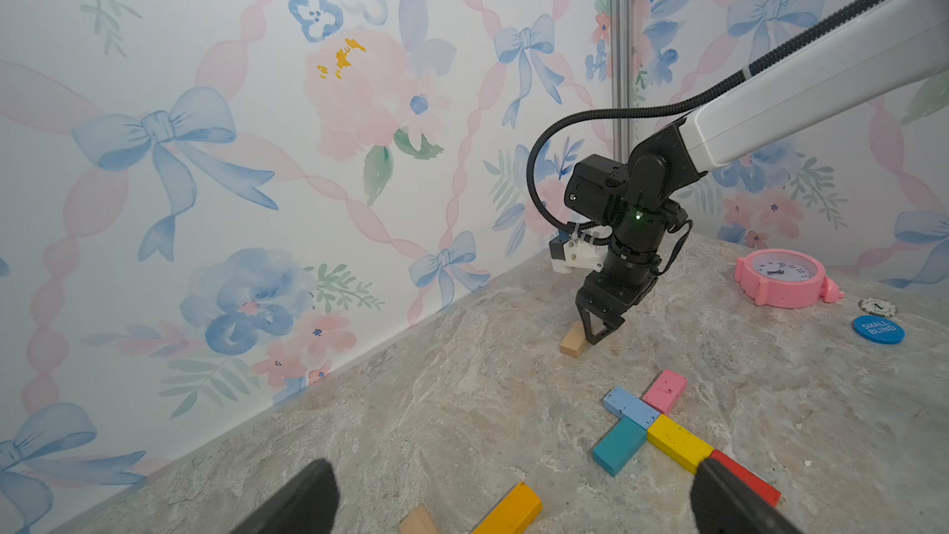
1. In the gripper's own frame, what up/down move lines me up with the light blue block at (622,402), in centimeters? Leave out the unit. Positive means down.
+25.4
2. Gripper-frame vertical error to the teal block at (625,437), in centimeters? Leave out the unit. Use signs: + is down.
+25.7
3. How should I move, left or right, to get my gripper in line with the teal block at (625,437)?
right
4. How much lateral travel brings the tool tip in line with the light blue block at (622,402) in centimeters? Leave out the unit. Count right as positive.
+12.6
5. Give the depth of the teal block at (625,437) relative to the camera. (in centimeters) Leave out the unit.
40.9
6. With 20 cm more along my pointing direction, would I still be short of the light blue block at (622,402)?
yes
